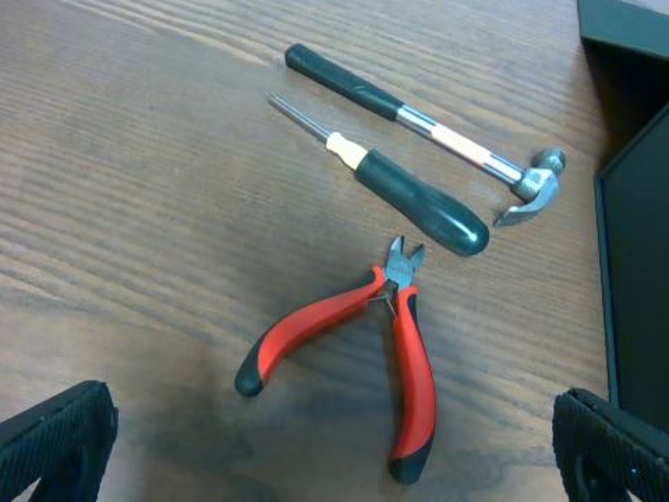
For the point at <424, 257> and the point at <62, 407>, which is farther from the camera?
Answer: point at <424, 257>
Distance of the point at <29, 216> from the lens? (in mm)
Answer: 206
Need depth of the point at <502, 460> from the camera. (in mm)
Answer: 183
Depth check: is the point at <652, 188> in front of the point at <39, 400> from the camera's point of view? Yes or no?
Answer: no
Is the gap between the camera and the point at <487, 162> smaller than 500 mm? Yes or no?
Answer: yes
